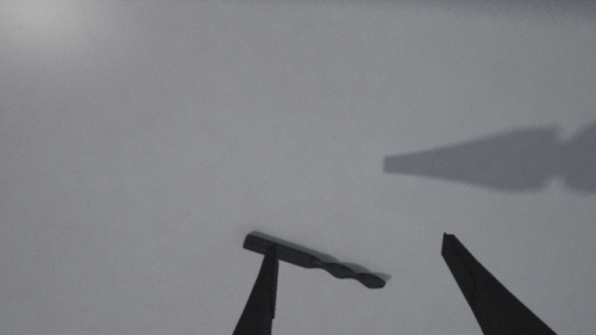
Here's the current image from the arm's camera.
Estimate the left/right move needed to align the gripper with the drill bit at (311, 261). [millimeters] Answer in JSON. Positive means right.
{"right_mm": -19}
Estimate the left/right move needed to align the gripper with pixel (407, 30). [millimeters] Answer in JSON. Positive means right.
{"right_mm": 33}
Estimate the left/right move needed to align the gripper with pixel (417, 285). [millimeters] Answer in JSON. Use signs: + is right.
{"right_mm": 61}
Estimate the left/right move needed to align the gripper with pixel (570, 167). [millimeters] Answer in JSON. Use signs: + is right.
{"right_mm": 148}
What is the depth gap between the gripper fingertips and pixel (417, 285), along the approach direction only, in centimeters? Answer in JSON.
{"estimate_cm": 8.2}
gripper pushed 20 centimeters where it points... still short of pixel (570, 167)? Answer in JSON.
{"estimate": false}
